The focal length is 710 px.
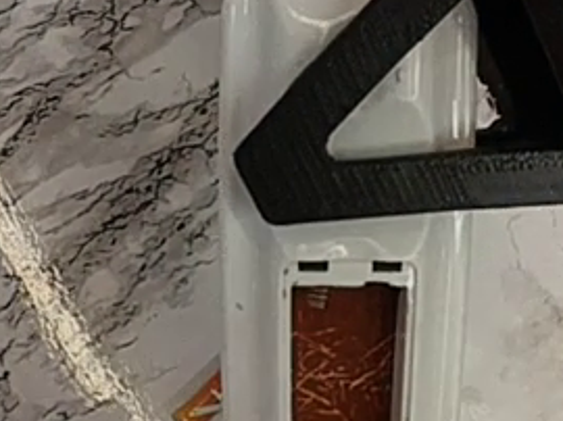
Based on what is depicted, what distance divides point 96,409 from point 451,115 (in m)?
0.153

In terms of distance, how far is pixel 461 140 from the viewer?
0.408ft

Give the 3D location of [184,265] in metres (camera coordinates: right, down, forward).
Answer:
(-0.033, 0.019, 0.238)

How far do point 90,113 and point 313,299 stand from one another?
14.5cm

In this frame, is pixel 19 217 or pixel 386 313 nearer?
pixel 386 313

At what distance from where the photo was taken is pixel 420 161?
11.6 centimetres

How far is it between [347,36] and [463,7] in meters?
0.026

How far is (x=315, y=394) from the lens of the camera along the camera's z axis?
137 millimetres

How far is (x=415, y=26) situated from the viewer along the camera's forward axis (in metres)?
0.110

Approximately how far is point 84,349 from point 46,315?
16 millimetres

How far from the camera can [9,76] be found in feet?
0.795

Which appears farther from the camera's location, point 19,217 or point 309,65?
point 19,217

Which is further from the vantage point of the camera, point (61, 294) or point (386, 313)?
point (61, 294)

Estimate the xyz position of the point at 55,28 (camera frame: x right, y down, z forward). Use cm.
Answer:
(-8.7, -6.8, 25.2)

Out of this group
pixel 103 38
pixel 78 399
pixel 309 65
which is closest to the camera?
pixel 309 65

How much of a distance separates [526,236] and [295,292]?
0.567 feet

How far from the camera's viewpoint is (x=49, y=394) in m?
0.214

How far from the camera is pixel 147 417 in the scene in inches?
8.65

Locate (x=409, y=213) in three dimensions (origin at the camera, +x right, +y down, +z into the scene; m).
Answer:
(0.022, 0.001, 0.118)

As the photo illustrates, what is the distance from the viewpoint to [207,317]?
0.771ft

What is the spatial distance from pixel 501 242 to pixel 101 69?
0.169 meters

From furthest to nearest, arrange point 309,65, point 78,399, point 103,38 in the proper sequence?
point 103,38, point 78,399, point 309,65

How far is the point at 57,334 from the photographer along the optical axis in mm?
221
